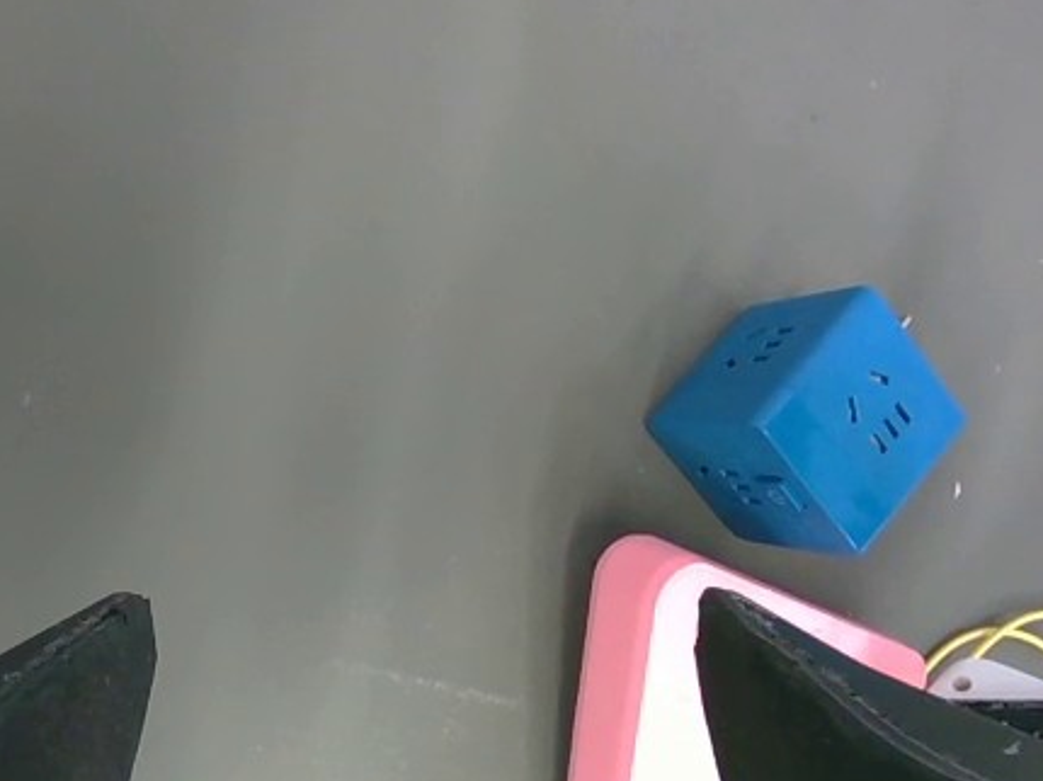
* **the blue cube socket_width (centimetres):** 8.2
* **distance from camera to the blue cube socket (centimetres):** 27.3
